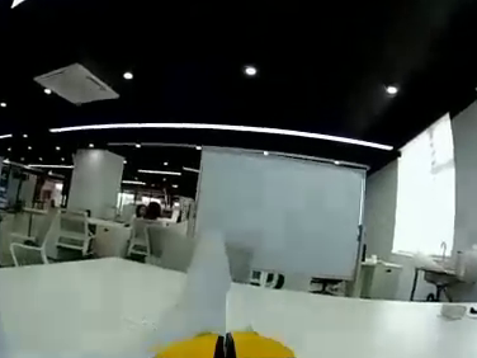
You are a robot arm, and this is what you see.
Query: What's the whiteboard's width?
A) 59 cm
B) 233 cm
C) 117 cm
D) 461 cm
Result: A
